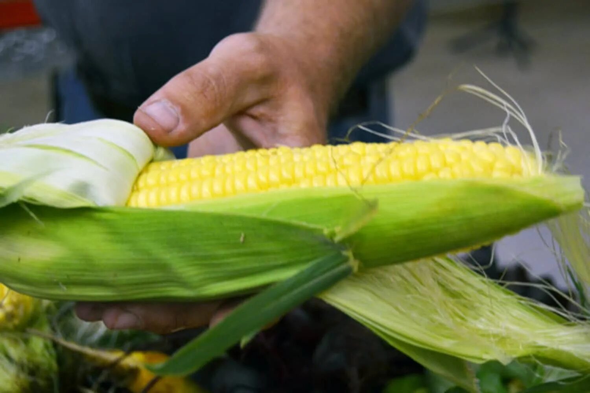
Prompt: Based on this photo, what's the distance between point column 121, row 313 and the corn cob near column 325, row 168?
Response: 12.0cm

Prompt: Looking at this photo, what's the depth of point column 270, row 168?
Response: 39.1cm

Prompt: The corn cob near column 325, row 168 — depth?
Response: 38.4cm

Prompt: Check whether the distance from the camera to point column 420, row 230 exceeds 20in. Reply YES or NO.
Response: NO

